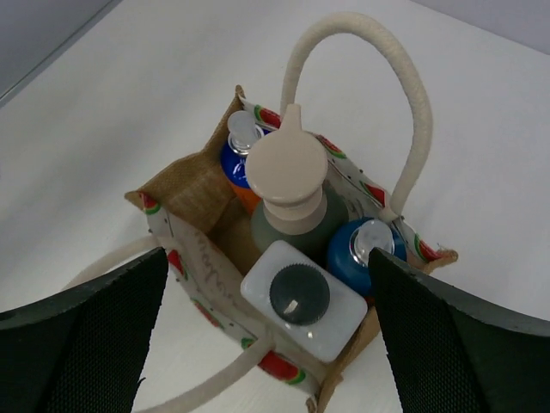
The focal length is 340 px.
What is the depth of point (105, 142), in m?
0.477
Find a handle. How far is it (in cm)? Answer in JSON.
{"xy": [359, 25], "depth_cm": 16.3}
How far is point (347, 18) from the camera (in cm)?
16.6
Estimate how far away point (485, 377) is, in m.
0.069
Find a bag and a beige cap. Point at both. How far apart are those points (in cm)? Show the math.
Bag: at (198, 219), depth ≈ 33.9 cm
Beige cap: at (287, 163), depth ≈ 19.2 cm
Offset across the image ≈ 9.2 cm
Depth offset = 33.9 − 19.2 = 14.7 cm
Straight-line distance = √(offset across the image² + depth offset²) = √(9.2² + 14.7²) = 17.3 cm
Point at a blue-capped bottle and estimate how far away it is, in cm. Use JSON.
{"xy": [362, 236], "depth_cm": 19.7}
